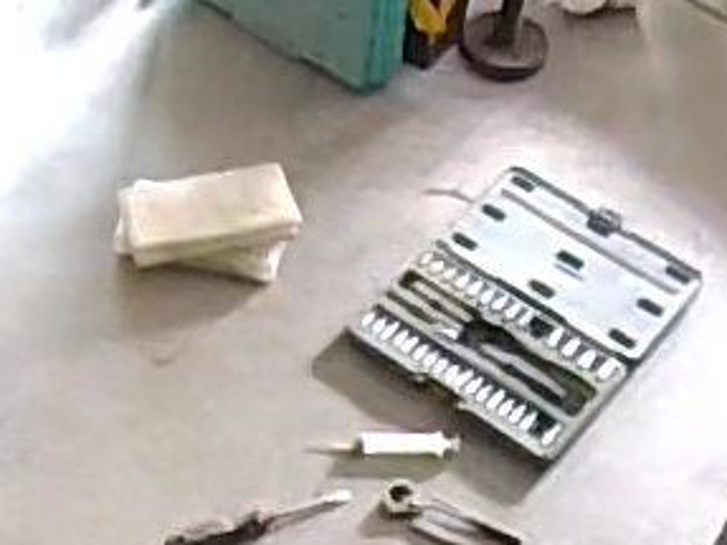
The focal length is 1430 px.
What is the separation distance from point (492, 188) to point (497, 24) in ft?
1.087

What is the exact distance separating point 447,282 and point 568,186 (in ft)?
0.887

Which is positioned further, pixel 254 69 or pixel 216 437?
pixel 254 69

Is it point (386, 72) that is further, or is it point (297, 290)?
point (386, 72)

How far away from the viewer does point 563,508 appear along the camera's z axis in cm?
163.7

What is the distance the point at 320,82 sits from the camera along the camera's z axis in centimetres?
210.2

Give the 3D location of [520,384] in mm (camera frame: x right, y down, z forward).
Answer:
(188, 134, 1725)

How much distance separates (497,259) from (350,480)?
15.21 inches

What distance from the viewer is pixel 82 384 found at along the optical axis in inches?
66.94

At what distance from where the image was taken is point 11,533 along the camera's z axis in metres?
1.562

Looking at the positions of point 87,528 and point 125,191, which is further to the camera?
point 125,191

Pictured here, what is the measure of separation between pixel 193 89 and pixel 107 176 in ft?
0.743

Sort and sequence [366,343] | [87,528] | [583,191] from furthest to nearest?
1. [583,191]
2. [366,343]
3. [87,528]

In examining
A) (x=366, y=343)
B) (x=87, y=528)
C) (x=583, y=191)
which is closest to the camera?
(x=87, y=528)

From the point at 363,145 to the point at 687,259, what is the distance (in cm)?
46.0

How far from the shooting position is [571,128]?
208.0 centimetres

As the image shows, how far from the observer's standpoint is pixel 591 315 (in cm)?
180.1

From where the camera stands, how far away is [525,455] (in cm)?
166.7

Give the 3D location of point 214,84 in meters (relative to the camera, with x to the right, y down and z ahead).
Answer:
(-0.218, -0.273, 2.085)

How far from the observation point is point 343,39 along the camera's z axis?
6.707ft

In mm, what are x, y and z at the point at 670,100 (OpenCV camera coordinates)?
(445, -250, 2129)

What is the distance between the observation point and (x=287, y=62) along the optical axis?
7.007 ft

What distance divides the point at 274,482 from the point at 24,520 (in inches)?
11.22
